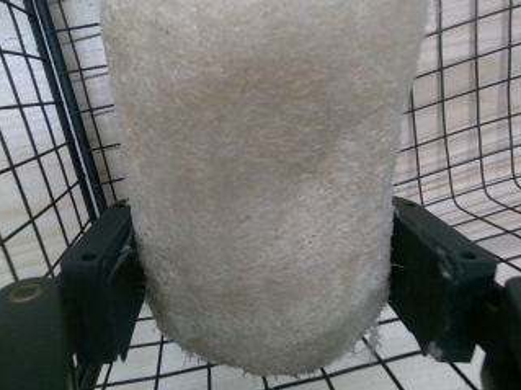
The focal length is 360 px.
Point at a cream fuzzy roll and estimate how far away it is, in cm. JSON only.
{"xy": [262, 84], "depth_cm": 4.9}
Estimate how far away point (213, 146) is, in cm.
5.2
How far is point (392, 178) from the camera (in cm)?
6.1
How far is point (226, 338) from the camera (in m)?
0.062
